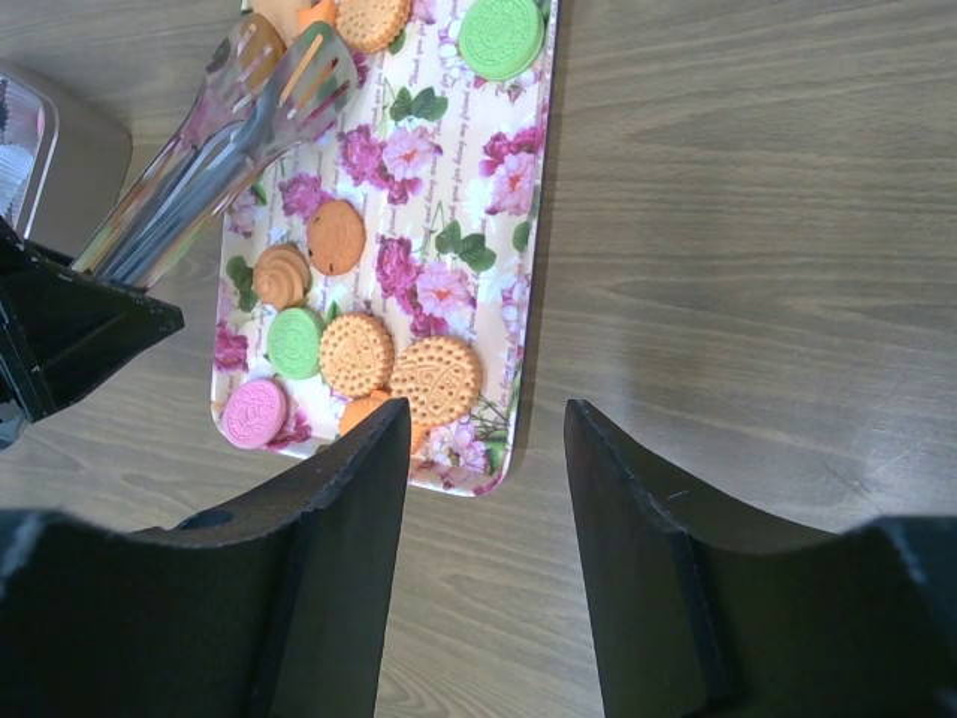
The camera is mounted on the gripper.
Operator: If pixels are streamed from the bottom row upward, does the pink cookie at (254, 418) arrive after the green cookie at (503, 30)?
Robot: No
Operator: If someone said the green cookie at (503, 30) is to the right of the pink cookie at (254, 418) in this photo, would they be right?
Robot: Yes
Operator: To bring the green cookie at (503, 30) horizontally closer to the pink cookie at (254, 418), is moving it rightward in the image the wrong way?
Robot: Yes
